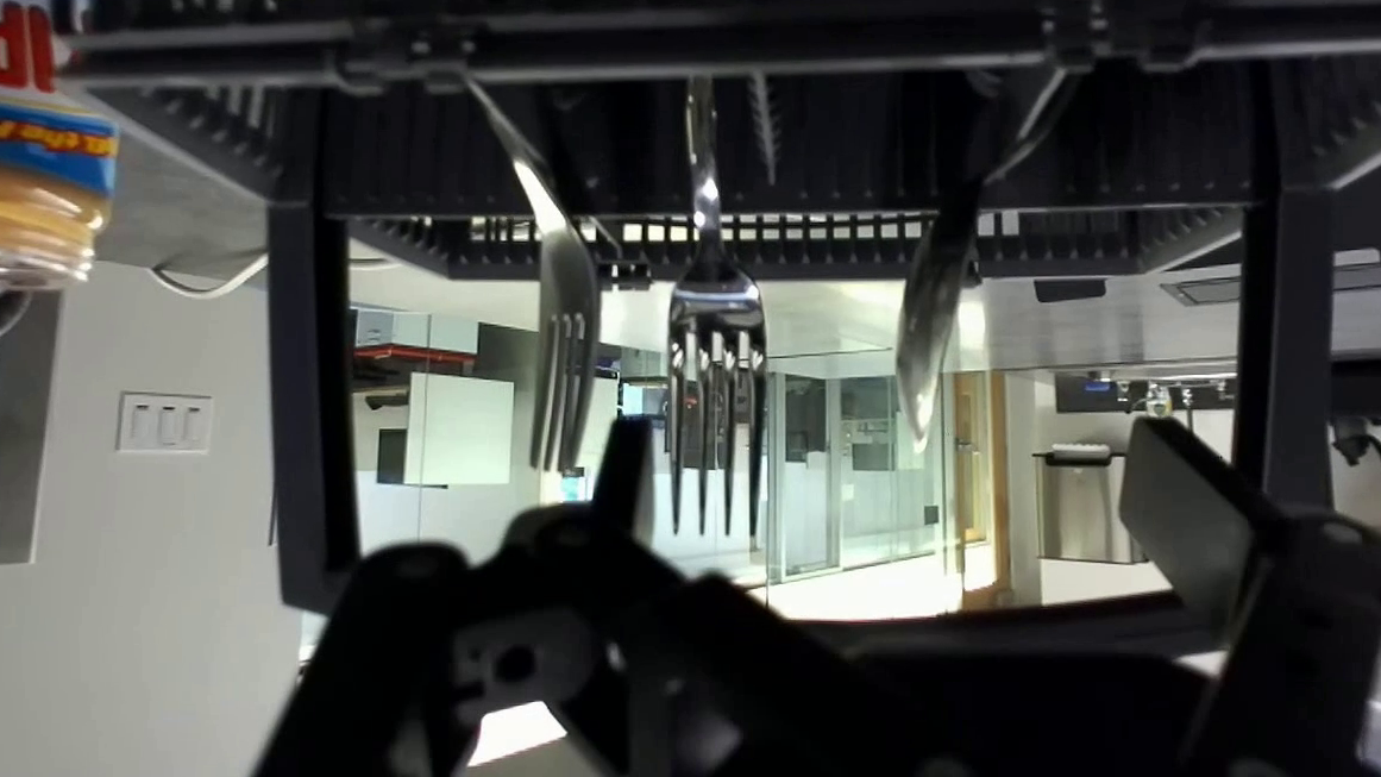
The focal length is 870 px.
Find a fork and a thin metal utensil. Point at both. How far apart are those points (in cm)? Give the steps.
Fork: pixel (717, 334), depth: about 20.8 cm
Thin metal utensil: pixel (1029, 100), depth: about 16.4 cm
Difference across the image: about 7.3 cm
Depth difference = 20.8 - 16.4 = 4.4 cm
Straight-line distance = sqrt(difference across the image^2 + depth difference^2) = sqrt(7.3^2 + 4.4^2) = 8.5 cm
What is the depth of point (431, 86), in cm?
12.8
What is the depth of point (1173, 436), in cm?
14.5
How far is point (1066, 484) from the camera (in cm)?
314.2
